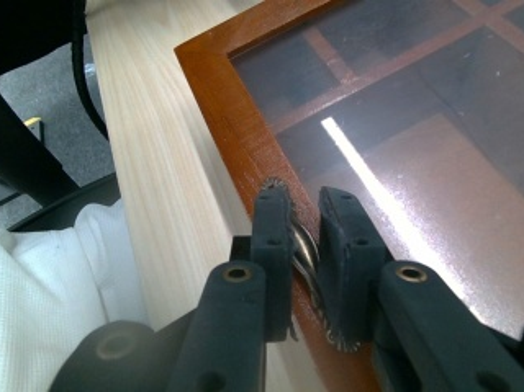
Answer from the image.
From the lens, pixel (20, 366) is about 9.4 inches away.
From the lens, pixel (380, 134) is about 7.0 inches away.
From the lens, pixel (171, 87) is about 10.6 inches away.
From the lens, pixel (404, 281) is about 2.7 inches away.
